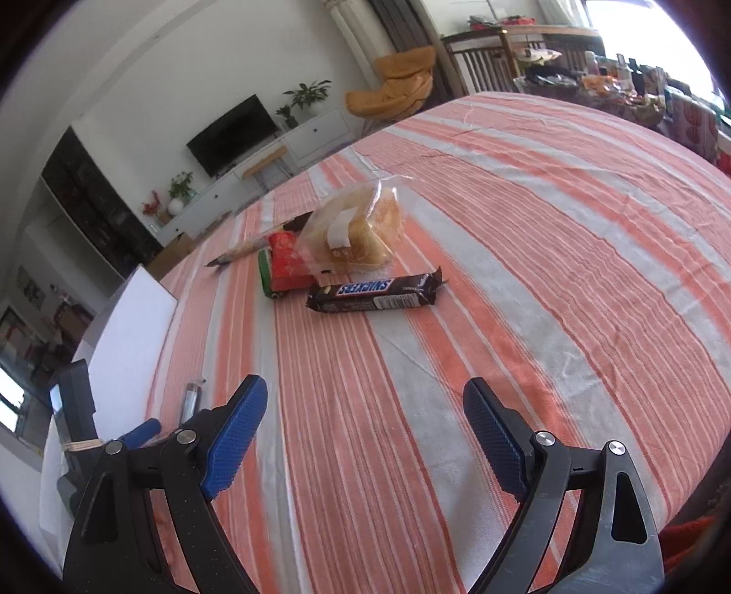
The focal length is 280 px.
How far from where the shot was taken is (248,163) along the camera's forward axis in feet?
7.609

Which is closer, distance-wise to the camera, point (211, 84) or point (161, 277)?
point (211, 84)

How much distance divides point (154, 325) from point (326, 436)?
0.358 m

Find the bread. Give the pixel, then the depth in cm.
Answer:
[357,226], 21.0 cm

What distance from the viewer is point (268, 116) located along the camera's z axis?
219.6 cm

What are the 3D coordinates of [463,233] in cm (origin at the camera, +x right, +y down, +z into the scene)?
(8.6, -5.8, 22.3)

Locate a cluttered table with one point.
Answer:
(594, 78)

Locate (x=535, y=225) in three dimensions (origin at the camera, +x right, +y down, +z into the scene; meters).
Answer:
(0.141, -0.062, 0.192)

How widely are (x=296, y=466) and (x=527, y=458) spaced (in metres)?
0.142

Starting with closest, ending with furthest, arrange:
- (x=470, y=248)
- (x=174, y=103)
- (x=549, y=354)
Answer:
(x=549, y=354)
(x=470, y=248)
(x=174, y=103)

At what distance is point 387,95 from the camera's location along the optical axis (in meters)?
1.708

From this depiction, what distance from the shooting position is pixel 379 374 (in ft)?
0.571

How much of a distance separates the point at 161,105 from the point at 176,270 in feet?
9.014

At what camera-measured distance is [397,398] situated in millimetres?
158

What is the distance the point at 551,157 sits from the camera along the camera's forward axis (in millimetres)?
237

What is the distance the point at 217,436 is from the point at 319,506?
0.330ft

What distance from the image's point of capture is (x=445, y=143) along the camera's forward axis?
1.183 ft

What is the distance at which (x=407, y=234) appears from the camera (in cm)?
25.4

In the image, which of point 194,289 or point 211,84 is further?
point 211,84
